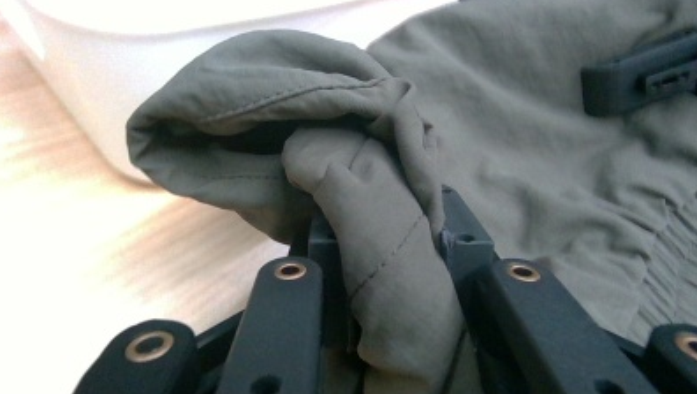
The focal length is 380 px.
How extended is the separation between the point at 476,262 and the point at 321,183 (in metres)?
0.036

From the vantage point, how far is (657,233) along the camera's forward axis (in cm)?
15.4

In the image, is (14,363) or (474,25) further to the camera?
(474,25)

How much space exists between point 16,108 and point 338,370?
0.814 feet

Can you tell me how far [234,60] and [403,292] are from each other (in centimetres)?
6.9

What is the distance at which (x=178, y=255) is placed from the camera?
0.180m

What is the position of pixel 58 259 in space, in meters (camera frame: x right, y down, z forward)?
(-0.128, 0.028, 0.167)

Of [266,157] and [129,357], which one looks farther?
[266,157]

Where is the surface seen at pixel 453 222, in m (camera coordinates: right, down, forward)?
(0.023, 0.006, 0.084)

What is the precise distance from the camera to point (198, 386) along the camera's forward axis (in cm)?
6.1

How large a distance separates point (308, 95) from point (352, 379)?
0.064 meters

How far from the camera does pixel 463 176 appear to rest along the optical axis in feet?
0.551

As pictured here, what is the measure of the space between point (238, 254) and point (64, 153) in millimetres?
113

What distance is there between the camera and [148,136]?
0.307 feet

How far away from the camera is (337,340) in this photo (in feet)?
0.271

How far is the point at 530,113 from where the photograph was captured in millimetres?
178

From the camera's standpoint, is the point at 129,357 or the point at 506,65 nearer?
the point at 129,357

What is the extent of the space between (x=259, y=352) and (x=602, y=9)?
0.199m

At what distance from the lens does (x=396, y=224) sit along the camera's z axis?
7.8 centimetres

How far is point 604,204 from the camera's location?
0.161m

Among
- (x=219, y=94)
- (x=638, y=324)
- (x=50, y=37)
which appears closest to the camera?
(x=219, y=94)

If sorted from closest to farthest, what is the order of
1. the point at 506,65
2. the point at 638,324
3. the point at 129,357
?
the point at 129,357 → the point at 638,324 → the point at 506,65

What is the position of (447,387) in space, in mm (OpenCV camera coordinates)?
(19, 36, 72)
